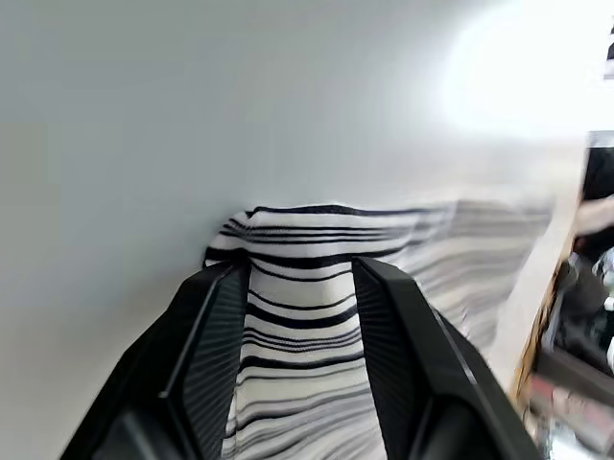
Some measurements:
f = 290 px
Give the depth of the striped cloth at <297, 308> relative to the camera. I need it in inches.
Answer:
Depth: 4.3 inches.
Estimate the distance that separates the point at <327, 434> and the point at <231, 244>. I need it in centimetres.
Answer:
Roughly 11.1 centimetres in a straight line.
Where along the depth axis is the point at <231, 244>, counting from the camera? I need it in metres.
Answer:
It's about 0.095 metres away.
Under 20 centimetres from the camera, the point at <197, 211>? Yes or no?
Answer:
Yes.
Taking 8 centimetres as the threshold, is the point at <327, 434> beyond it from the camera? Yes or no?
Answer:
Yes.
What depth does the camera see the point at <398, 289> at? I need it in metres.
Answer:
That's 0.069 metres.
